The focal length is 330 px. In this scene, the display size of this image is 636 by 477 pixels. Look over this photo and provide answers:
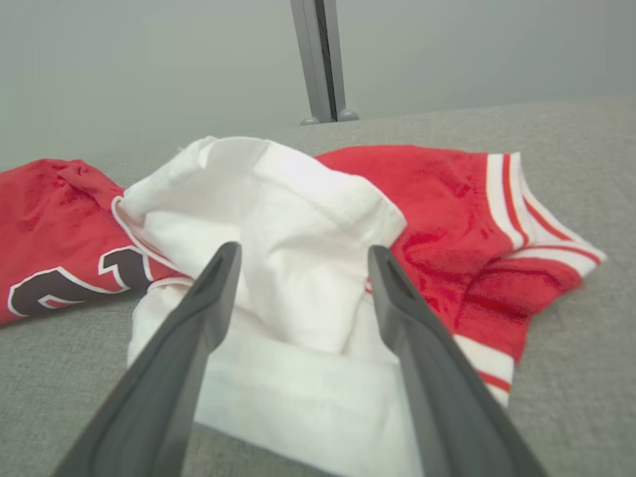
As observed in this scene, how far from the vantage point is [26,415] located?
0.431 ft

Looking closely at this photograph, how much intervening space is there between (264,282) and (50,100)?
801 millimetres

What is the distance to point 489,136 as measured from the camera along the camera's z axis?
0.787 ft

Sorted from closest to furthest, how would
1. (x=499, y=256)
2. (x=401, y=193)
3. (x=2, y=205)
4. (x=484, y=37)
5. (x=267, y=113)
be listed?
(x=499, y=256) < (x=401, y=193) < (x=2, y=205) < (x=484, y=37) < (x=267, y=113)

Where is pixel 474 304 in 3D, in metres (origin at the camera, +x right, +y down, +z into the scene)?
(0.062, 0.026, 0.130)

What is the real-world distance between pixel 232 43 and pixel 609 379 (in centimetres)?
60.5

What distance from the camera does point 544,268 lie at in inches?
4.72

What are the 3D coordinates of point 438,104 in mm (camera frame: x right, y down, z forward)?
(209, -233, 562)

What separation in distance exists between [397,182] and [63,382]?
7.11 inches

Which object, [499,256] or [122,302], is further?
[122,302]

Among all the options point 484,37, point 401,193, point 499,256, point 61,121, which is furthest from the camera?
point 61,121

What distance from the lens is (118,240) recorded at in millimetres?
168

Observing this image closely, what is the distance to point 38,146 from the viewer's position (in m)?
0.72

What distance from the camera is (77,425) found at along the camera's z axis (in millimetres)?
125

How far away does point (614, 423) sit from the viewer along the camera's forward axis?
0.335 feet

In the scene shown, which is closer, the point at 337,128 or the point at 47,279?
the point at 47,279

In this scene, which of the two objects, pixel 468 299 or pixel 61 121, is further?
pixel 61 121

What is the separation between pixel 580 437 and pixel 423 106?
0.56 meters

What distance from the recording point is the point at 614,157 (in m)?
0.20

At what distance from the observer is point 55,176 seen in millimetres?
201

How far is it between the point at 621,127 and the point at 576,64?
0.37m

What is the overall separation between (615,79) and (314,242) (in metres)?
0.64

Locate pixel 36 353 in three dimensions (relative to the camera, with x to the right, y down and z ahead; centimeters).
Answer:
(-14.2, 5.8, 15.4)
